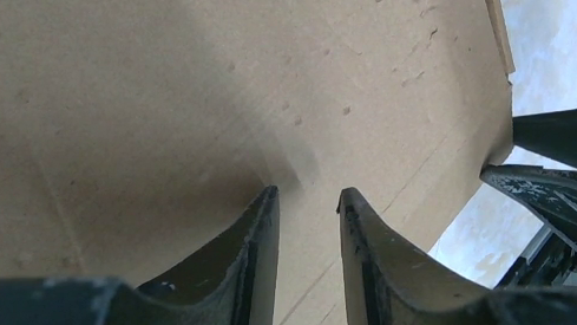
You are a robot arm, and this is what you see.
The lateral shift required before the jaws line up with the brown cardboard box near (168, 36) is 3.7 cm to the left.
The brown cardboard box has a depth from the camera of 11.6 cm.
